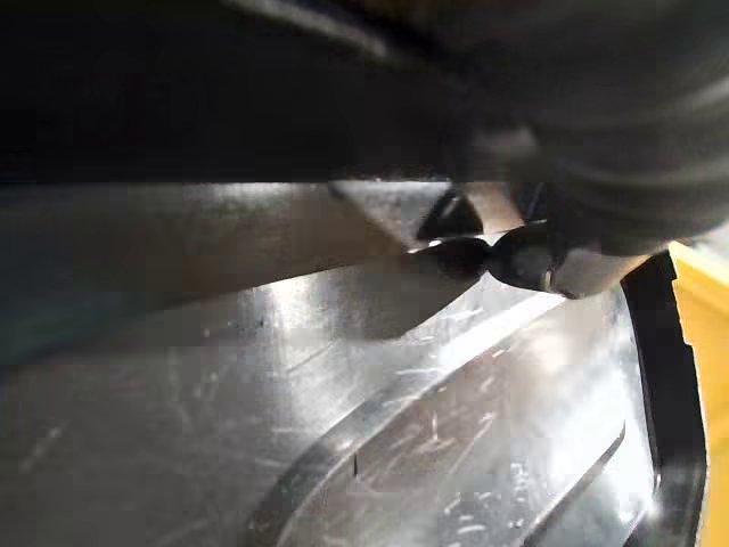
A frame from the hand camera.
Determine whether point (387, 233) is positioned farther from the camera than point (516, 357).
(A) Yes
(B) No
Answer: B
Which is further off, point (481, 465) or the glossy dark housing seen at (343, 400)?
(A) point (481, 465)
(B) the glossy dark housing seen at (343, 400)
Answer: A
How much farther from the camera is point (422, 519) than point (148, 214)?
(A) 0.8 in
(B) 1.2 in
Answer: B
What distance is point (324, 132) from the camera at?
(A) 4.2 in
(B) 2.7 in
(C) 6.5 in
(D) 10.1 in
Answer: B
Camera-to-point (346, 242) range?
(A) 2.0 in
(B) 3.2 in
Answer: B
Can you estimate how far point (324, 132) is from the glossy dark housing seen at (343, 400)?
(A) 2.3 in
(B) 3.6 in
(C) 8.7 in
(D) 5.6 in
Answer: A
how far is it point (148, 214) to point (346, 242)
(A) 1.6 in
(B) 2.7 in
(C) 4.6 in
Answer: A
